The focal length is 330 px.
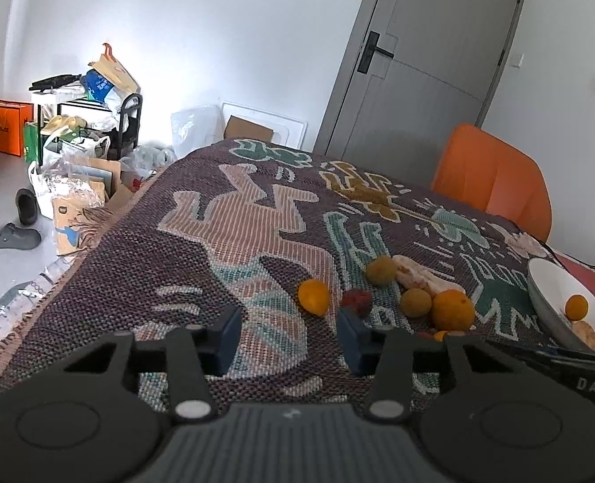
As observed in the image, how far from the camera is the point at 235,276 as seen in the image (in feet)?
0.824

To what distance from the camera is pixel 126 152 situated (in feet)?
5.241

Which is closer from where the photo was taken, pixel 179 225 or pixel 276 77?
pixel 179 225

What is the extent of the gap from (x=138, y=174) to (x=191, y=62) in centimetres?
66.8

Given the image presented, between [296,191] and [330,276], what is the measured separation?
16.2 cm

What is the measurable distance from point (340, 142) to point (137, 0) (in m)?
1.414

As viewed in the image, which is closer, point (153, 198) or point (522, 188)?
point (153, 198)

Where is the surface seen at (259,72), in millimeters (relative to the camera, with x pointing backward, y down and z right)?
(-1536, -867, -194)

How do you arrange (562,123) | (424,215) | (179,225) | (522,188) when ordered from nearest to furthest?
(179,225) → (424,215) → (522,188) → (562,123)

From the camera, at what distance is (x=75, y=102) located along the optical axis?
4.509 feet

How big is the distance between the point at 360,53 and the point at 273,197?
1.462 m

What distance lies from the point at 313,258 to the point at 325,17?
5.173 ft

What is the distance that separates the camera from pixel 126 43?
55.24 inches

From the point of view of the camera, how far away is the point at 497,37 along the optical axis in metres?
1.351

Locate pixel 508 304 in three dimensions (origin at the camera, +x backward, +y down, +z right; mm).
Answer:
(-330, 75, 251)

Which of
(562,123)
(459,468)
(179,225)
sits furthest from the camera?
(562,123)

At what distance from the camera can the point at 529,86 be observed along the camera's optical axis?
48.31 inches

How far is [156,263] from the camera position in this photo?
0.231 metres

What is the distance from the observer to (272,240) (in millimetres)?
299

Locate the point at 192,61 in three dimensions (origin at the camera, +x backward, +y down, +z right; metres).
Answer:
(-1.491, -0.948, -0.551)

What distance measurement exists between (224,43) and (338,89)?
2.112 ft

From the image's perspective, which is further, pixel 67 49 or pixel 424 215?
pixel 67 49

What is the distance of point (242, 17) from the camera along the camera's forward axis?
1375 millimetres
